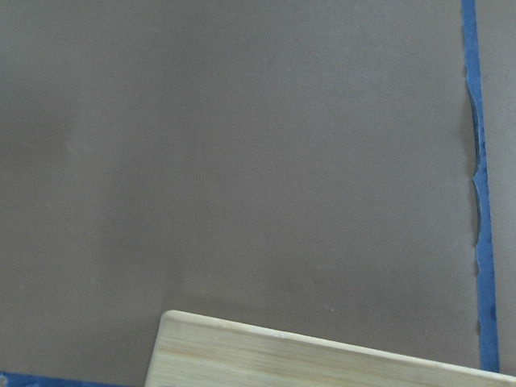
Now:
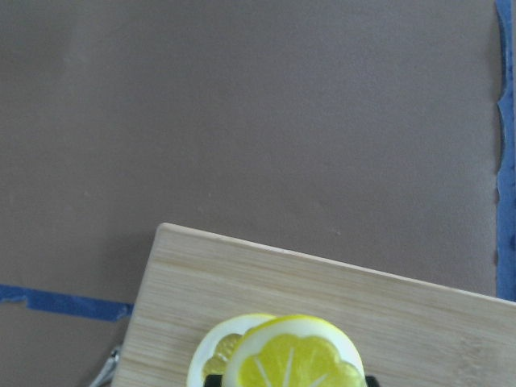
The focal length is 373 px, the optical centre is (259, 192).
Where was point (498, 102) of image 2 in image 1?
[473, 178]
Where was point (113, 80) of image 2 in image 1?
[115, 167]
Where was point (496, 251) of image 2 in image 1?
[478, 322]
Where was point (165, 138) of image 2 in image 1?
[166, 222]
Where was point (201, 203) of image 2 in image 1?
[201, 285]
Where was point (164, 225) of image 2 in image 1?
[167, 313]
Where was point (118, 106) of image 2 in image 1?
[120, 192]
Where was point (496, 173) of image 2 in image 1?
[474, 246]
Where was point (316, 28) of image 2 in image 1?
[302, 111]
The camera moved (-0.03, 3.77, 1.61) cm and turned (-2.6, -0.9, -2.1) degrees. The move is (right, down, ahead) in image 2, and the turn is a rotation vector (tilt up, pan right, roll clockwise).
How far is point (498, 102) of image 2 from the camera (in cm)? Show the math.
Match in image 1: (473, 178)
Lens distortion: small
Corrected for the turn = (473, 178) rotated by (2.6, 0.9, 2.1) degrees = (482, 169)
Disparity in y = 169 - 102 = 67 px
Pixels from centre = 169 - 192 = -23 px
Depth = (focal length * move down - pixels from centre * move ahead) / disparity = (373 * 3.77 - (-23) * 1.61) / 67 = (1406.21 - (-37.03)) / 67 = 1443.24 / 67 = 21.5 cm
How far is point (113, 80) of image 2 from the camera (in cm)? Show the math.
Match in image 1: (115, 167)
Lens distortion: small
Corrected for the turn = (115, 167) rotated by (2.6, 0.9, 2.1) degrees = (122, 145)
Disparity in y = 145 - 80 = 65 px
Pixels from centre = 145 - 192 = -47 px
Depth = (focal length * move down - pixels from centre * move ahead) / disparity = (373 * 3.77 - (-47) * 1.61) / 65 = (1406.21 - (-75.67)) / 65 = 1481.88 / 65 = 22.8 cm
